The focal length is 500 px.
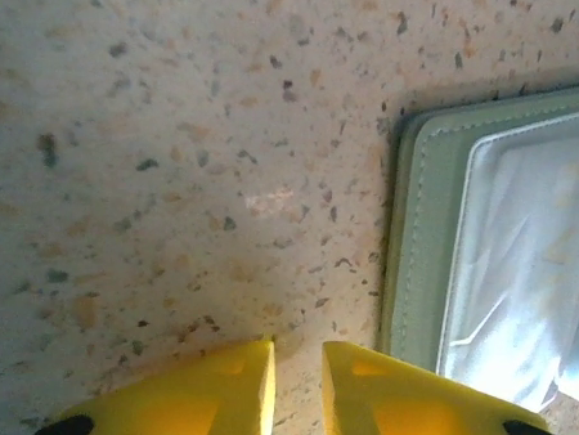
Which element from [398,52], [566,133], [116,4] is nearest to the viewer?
[116,4]

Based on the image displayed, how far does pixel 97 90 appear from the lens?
0.204 feet

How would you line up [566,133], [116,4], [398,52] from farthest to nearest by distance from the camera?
[566,133] → [398,52] → [116,4]

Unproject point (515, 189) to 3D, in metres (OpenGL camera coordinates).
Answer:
(0.048, 0.006, -0.105)

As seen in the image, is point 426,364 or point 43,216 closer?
point 43,216

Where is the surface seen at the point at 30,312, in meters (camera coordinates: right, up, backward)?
(-0.035, -0.013, -0.069)

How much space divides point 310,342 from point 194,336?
1.03 inches

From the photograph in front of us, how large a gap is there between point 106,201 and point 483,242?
75 mm

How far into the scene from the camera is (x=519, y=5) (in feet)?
0.32

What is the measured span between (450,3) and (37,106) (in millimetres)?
70

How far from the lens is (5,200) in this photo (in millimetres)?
62

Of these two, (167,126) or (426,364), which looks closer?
(167,126)

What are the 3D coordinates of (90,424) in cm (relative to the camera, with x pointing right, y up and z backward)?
(-2.5, -2.6, -6.4)

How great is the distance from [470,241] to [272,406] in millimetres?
50

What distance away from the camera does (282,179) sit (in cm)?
8.3

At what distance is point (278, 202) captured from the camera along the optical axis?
0.08m

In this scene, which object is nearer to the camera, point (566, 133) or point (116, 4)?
point (116, 4)

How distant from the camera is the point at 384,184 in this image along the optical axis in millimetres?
96

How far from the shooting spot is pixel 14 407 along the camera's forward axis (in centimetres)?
7.3

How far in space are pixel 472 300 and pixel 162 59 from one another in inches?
3.25

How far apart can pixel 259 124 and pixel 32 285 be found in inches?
1.53

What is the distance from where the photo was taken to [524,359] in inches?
5.33

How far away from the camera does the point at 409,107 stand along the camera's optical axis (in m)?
0.09
